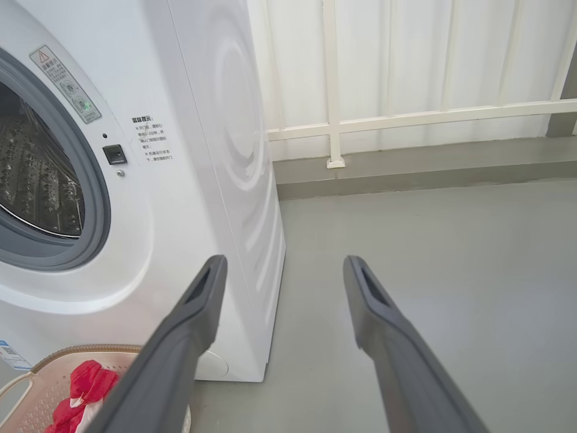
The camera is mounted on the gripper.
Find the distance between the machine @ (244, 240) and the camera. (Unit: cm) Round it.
The machine @ (244, 240) lies at roughly 51cm from the camera.

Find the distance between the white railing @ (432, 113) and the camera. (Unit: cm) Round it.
The white railing @ (432, 113) lies at roughly 125cm from the camera.

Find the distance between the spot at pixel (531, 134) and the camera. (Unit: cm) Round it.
The spot at pixel (531, 134) lies at roughly 138cm from the camera.

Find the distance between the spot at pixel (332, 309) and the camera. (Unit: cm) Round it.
The spot at pixel (332, 309) lies at roughly 75cm from the camera.

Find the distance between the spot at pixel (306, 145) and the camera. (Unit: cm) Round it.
The spot at pixel (306, 145) lies at roughly 143cm from the camera.

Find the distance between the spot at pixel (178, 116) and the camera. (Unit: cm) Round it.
The spot at pixel (178, 116) lies at roughly 32cm from the camera.

